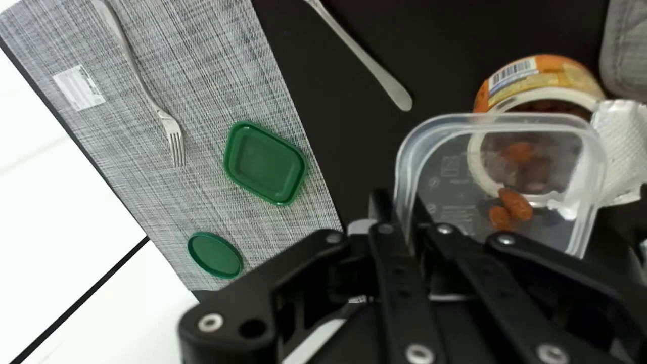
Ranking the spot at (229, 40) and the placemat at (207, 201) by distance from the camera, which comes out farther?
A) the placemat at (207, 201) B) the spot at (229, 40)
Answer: A
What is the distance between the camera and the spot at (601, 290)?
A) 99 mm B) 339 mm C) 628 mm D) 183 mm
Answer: A
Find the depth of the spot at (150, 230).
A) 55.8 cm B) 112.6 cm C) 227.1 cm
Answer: A
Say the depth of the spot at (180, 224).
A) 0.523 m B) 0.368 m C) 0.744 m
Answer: A
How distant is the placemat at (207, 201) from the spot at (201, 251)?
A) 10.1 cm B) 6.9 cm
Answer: A
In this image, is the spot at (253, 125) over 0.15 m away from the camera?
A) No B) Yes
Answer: B
